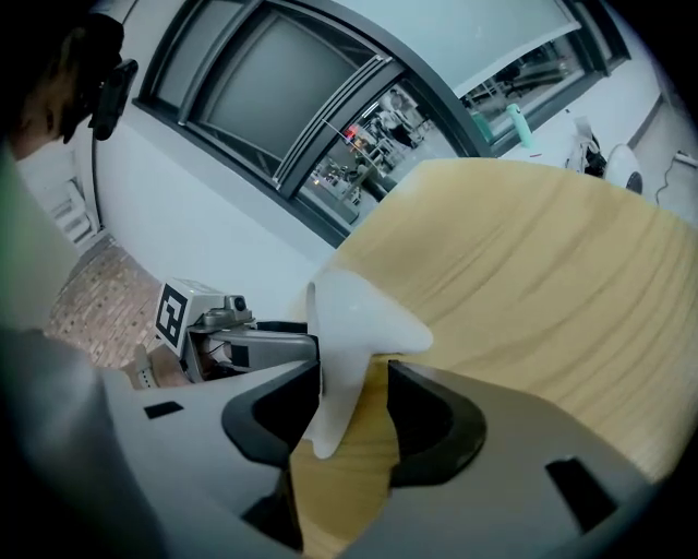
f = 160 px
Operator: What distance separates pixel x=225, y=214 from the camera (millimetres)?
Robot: 590mm
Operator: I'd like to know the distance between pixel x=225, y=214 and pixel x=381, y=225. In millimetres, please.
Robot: 698mm
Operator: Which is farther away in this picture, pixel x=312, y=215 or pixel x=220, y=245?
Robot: Pixel x=312, y=215
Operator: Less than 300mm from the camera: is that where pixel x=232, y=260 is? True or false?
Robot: False
